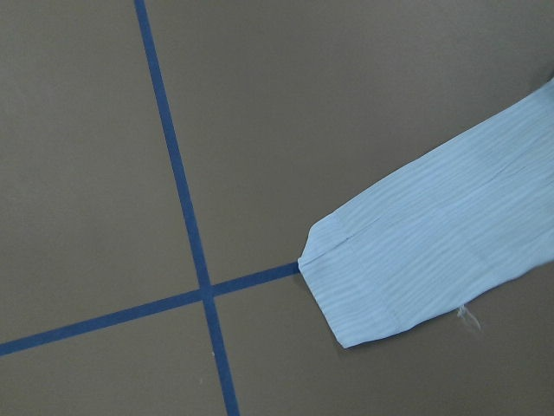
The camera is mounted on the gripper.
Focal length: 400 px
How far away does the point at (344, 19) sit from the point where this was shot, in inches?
15

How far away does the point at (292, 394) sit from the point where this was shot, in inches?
13

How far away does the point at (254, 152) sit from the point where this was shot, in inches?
14

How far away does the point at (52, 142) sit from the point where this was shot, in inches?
15

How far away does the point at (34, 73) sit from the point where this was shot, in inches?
15

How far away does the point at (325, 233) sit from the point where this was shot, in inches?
14

